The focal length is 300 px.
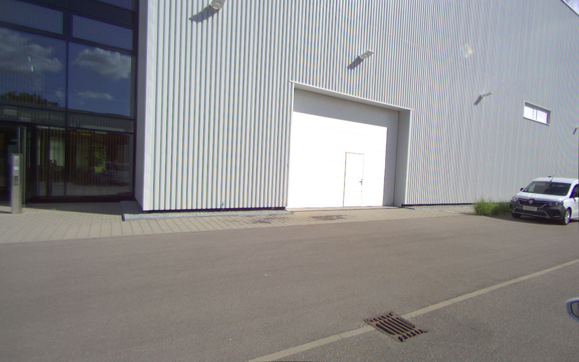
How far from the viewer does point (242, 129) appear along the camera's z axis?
957cm

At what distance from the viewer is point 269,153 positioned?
10.1 metres

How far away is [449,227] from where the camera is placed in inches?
359

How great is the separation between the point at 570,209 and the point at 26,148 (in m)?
20.2

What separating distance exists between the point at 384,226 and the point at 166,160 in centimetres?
654

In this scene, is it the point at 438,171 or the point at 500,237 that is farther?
the point at 438,171

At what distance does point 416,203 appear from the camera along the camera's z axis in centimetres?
1467

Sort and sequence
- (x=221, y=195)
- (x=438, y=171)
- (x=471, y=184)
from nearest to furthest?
(x=221, y=195)
(x=438, y=171)
(x=471, y=184)

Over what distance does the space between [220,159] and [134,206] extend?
3.20 meters

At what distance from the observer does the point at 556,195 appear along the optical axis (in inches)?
457

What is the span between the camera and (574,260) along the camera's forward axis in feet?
20.4

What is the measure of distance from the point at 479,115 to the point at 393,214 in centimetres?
1067

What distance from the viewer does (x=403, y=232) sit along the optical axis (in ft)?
26.5

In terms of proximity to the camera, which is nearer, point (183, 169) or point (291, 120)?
point (183, 169)

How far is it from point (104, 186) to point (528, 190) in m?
16.9

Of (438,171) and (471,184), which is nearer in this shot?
(438,171)

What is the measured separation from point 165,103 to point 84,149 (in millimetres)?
4510

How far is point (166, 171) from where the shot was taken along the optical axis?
844 centimetres

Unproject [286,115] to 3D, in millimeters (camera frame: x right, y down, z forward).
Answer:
(-179, -2273, 10394)

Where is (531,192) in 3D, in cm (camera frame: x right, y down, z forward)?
(989, 35, 1224)

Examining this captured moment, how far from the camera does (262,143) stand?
32.7ft

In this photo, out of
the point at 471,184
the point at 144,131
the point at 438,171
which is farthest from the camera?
the point at 471,184

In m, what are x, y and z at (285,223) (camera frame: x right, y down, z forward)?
(-0.17, 1.06, 8.14)
